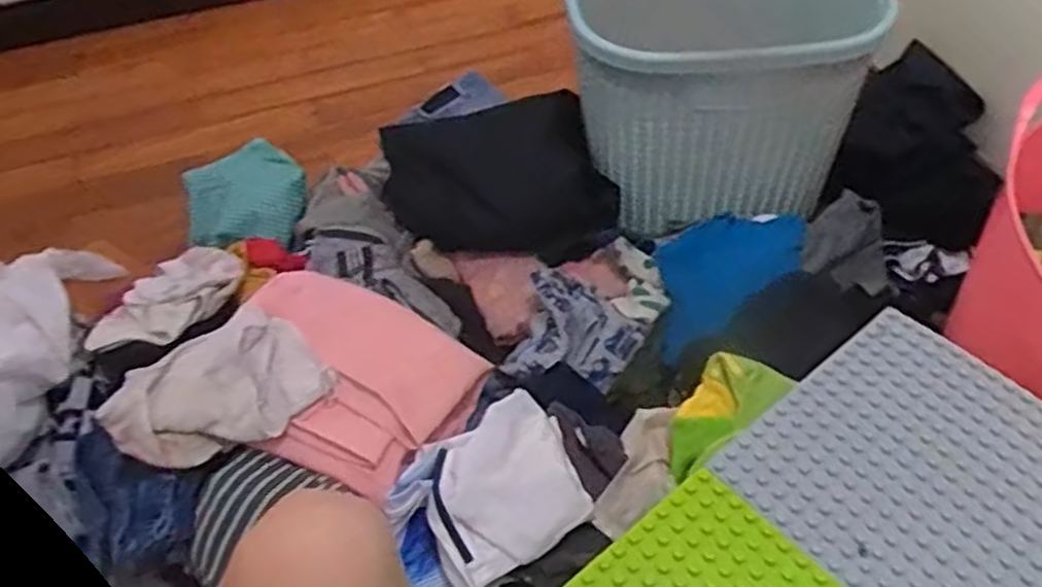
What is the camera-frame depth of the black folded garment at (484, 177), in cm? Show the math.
Edges: (383, 189), (619, 189)
True size across the view ≈ 34.1 cm
Apparent size = 619 - 383 = 236 px
Focal length ≈ 820 px
Distance from the camera = focal length × true size / apparent size = 820 × 34.1 / 236 = 118.5 cm
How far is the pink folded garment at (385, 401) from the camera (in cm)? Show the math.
Edges: (247, 301), (476, 404)
True size across the view ≈ 28.3 cm
Apparent size = √((476 - 247)² + (404 - 301)²) = 251 px
Distance from the camera = focal length × true size / apparent size = 820 × 28.3 / 251 = 92.5 cm
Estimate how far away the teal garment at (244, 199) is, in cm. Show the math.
Edges: (183, 186), (307, 186)
True size across the view ≈ 19.5 cm
Apparent size = 307 - 183 = 124 px
Distance from the camera = focal length × true size / apparent size = 820 × 19.5 / 124 = 129.0 cm
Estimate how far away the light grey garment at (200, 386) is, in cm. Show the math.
Edges: (119, 450), (306, 343)
True size across the view ≈ 23.2 cm
Apparent size = √((306 - 119)² + (450 - 343)²) = 215 px
Distance from the camera = focal length × true size / apparent size = 820 × 23.2 / 215 = 88.5 cm
